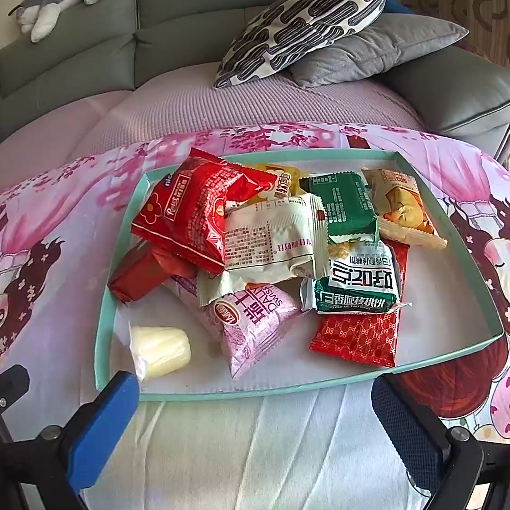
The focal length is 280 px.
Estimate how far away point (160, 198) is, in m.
0.160
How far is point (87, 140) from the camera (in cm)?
45.0
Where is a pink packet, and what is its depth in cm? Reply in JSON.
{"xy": [248, 320], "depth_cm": 16.7}
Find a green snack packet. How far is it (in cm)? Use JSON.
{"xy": [362, 283], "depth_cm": 16.6}
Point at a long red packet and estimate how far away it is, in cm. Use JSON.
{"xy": [360, 339], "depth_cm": 17.9}
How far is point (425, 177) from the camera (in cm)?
28.2
